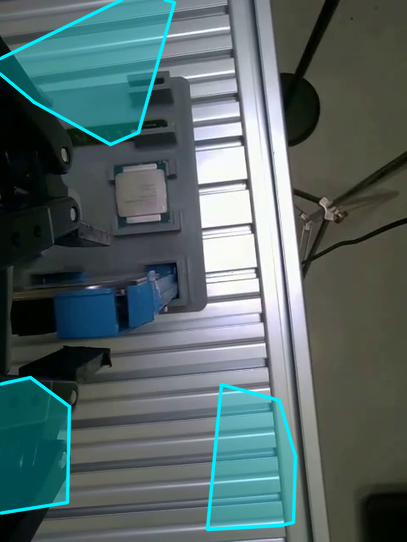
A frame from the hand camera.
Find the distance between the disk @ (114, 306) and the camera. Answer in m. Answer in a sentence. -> The picture puts the disk @ (114, 306) at a depth of 0.141 metres.
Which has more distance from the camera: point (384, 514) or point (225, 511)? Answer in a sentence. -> In terms of distance to the camera, between point (225, 511) and point (384, 514) the larger belongs to point (384, 514).
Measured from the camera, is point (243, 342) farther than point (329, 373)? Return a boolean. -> false
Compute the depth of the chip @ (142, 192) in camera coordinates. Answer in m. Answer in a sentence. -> The picture puts the chip @ (142, 192) at a depth of 0.275 metres.
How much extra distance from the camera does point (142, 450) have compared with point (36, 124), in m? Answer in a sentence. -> Subtracting the depth of point (36, 124) from that of point (142, 450) gives 0.208 metres.
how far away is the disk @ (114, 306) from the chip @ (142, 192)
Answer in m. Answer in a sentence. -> The direct distance between the chip @ (142, 192) and the disk @ (114, 306) works out to 0.156 metres.
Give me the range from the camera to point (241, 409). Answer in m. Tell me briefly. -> The z-distance from the camera to point (241, 409) is 0.299 metres.
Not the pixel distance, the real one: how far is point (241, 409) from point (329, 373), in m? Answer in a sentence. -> The segment joining point (241, 409) and point (329, 373) has a length of 0.900 metres.
